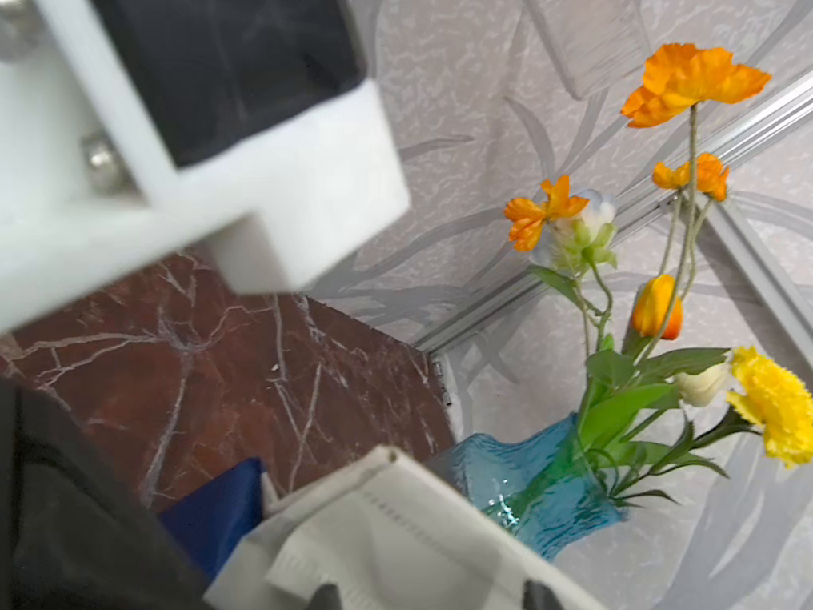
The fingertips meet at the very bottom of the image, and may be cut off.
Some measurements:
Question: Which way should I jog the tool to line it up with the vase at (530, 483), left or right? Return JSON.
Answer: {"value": "right"}

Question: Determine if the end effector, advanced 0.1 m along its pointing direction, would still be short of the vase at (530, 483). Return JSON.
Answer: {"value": true}

